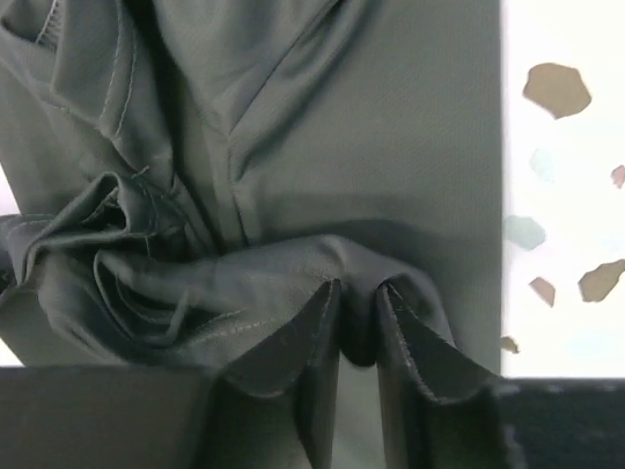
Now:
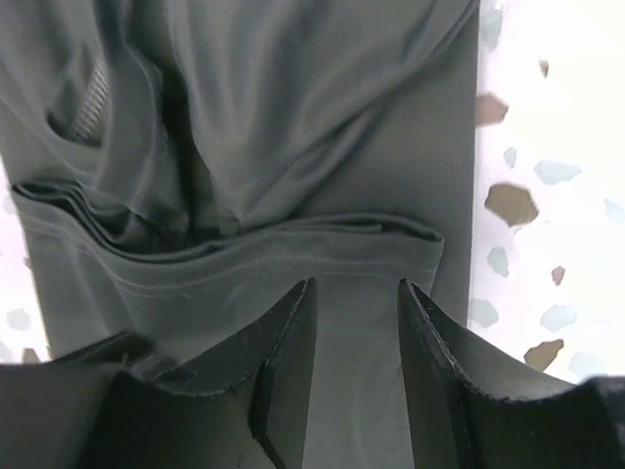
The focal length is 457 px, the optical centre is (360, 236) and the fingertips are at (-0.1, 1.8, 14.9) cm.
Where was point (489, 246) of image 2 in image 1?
[529, 146]
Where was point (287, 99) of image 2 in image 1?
out of view
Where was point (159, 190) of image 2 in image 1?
[134, 108]
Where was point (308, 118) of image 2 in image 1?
out of view
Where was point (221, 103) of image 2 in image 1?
out of view
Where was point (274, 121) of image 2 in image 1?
[252, 1]
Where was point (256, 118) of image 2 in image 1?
out of view
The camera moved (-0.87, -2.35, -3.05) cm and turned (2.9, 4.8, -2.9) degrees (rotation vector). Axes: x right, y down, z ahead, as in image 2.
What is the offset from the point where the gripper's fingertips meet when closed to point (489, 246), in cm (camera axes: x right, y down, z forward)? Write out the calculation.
In image 1: (529, 146)
Lens distortion: small
With the camera's turn undone = (529, 146) rotated by (-2.9, -4.8, 2.9) degrees = (489, 179)
Disparity in y = 179 - 246 = -67 px
Pixels from centre = 179 - 236 = -57 px
Depth = (focal length * move down - pixels from centre * move ahead) / disparity = (457 * (-2.35) - (-57) * (-3.05)) / (-67) = (-1073.95 - 173.85) / (-67) = -1247.8 / (-67) = 18.6 cm
Right of the camera = (x - centre x) * depth / focal length = (489 - 360) * 18.6 / 457 = 5.3 cm
Down from the camera = (y - centre y) * depth / focal length = (246 - 236) * 18.6 / 457 = 0.4 cm
Offset = (right, down, depth) - fingertips = (5.3, 0.4, 18.6) - (-0.1, 1.8, 14.9) = (5.4, -1.4, 3.7) cm
Is that point where the fingertips would close? no
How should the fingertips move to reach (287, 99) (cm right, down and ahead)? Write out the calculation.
In image 1: out of view, so can't triangulate
Depth by eye ≈ 16.3 cm
Right of the camera = (x - centre x) * depth / focal length = (287 - 360) * 16.3 / 457 = -2.6 cm
Down from the camera = (y - centre y) * depth / focal length = (99 - 236) * 16.3 / 457 = -4.9 cm
Offset = (right, down, depth) - fingertips = (-2.6, -4.9, 16.3) - (-0.1, 1.8, 14.9) = (-2.5, -6.7, 1.4) cm
Is that point where the fingertips would close? no
